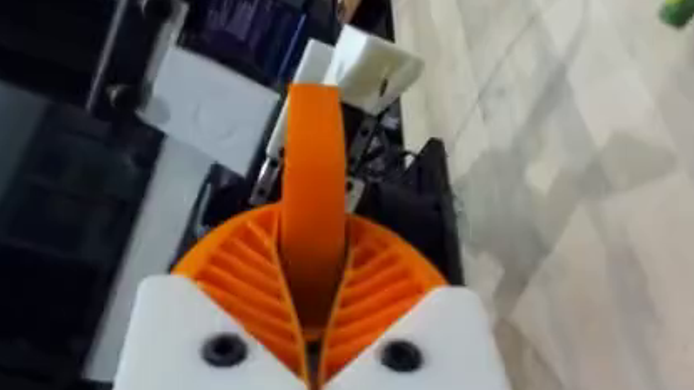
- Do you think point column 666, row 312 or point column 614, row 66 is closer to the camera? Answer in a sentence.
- I'd say point column 666, row 312.
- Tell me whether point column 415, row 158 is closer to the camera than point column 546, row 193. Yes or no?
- no
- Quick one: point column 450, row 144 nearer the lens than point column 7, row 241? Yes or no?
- yes
